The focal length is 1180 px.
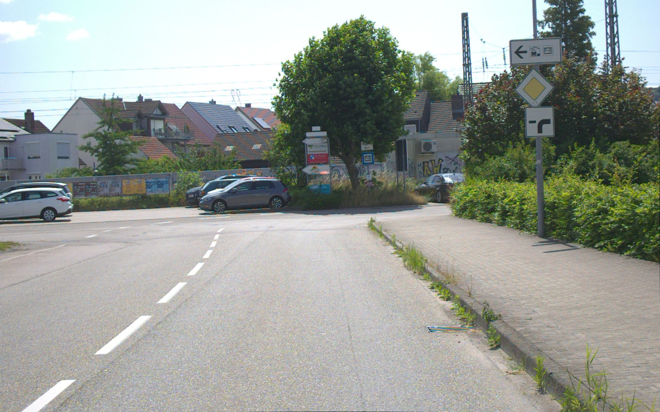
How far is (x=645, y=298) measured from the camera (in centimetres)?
1205

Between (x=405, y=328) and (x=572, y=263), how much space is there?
18.7 ft

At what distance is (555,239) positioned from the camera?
21.9 m

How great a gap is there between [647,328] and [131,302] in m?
7.63

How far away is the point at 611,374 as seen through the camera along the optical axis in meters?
8.01

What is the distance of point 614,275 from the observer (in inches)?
582

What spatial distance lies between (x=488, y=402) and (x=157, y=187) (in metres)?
56.3

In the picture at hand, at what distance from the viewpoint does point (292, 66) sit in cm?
5764

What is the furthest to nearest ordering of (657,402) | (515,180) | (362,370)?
(515,180), (362,370), (657,402)

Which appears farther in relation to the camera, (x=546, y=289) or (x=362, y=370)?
(x=546, y=289)

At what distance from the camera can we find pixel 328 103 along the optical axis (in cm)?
5519

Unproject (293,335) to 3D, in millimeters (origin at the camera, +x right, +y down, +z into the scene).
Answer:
(-339, 1312, 11650)

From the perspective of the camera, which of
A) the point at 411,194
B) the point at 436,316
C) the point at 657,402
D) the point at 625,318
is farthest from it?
the point at 411,194

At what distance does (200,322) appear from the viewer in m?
12.9

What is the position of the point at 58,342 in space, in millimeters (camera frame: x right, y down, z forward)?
(-2711, 1405, 11838)

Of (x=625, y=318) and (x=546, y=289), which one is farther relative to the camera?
(x=546, y=289)

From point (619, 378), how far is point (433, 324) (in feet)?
14.8

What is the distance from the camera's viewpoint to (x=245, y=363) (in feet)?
32.1

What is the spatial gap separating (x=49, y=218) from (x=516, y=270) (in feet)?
126

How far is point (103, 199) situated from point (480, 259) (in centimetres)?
4593

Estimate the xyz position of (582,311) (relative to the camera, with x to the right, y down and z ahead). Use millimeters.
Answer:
(2506, 1073, 11596)

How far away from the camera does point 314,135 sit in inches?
2261

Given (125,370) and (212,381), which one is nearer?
(212,381)
